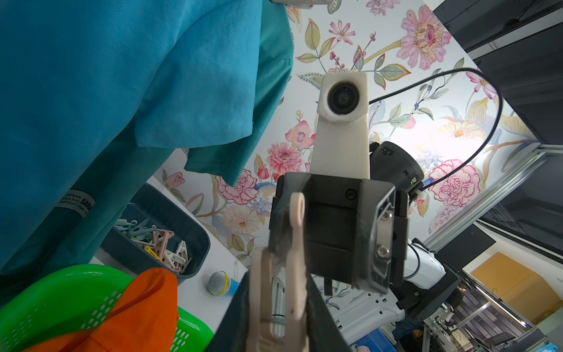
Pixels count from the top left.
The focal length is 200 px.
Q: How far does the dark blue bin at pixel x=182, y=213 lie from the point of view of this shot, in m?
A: approx. 0.520 m
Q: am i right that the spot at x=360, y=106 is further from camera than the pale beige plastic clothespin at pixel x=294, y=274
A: yep
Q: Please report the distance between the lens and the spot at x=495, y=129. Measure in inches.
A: approx. 24.5 in
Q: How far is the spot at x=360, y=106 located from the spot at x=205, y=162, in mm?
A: approx. 237 mm
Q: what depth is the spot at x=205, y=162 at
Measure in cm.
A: approx. 30.1 cm
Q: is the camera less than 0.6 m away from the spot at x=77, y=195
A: yep
